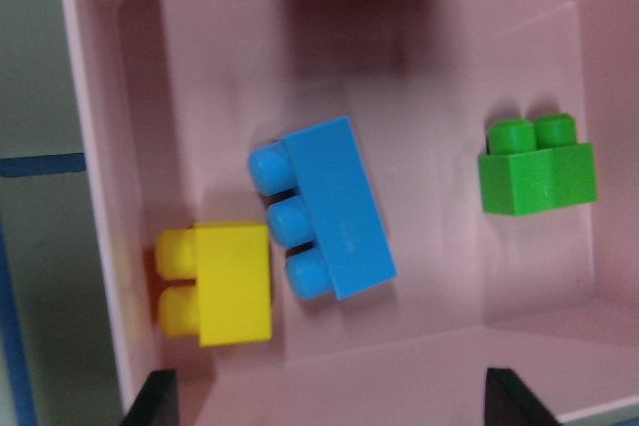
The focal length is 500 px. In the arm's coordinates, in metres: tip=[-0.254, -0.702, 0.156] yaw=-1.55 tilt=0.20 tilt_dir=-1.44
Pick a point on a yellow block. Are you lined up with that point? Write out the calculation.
Yellow block: at (230, 252)
Going straight down, the gripper lands at: (269, 271)
Gap right in the picture ≈ -0.026 m
Gap up in the picture ≈ 0.020 m
Picture right, in the arm's axes = (cos(yaw), sin(yaw)) = (cos(-1.55), sin(-1.55)) = (0.021, -1.000)
Picture up, in the arm's axes = (-sin(yaw), cos(yaw)) = (1.000, 0.021)
Move = gap right × picture right + gap up × picture up = -0.026 × (0.021, -1.000) + 0.020 × (1.000, 0.021) = (0.019, 0.026) m
Target = tip + move = (-0.254, -0.702) + (0.019, 0.026) = (-0.235, -0.676) m
Distance to move = √(0.019² + 0.026²) = 0.032 m
Lined up (within 0.02 m)? 0.032 ≥ 0.02, so no
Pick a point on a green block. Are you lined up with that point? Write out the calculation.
Green block: at (526, 179)
Going straight down, the gripper lands at: (269, 271)
Gap right in the picture ≈ 0.152 m
Gap up in the picture ≈ 0.053 m
Picture right, in the arm's axes = (cos(yaw), sin(yaw)) = (cos(-1.55), sin(-1.55)) = (0.021, -1.000)
Picture up, in the arm's axes = (-sin(yaw), cos(yaw)) = (1.000, 0.021)
Move = gap right × picture right + gap up × picture up = 0.152 × (0.021, -1.000) + 0.053 × (1.000, 0.021) = (0.056, -0.151) m
Target = tip + move = (-0.254, -0.702) + (0.056, -0.151) = (-0.198, -0.853) m
Distance to move = √(0.056² + (-0.151)²) = 0.161 m
Lined up (within 0.02 m)? 0.161 ≥ 0.02, so no
